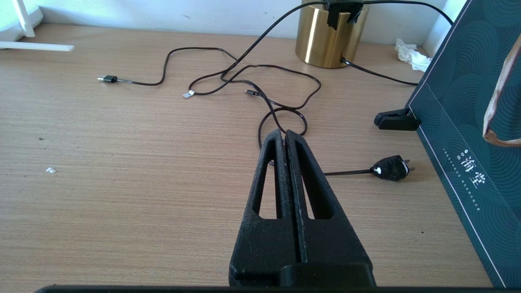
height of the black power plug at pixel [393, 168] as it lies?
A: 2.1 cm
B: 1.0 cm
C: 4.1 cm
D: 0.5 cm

A: 2.1 cm

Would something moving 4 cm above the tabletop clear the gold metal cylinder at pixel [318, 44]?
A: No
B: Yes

A: No

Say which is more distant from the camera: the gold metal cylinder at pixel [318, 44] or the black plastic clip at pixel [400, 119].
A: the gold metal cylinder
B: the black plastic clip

A: the gold metal cylinder

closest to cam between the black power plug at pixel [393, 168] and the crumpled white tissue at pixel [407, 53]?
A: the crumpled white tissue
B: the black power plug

B: the black power plug

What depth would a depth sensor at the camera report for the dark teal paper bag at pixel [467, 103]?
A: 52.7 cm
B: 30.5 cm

B: 30.5 cm

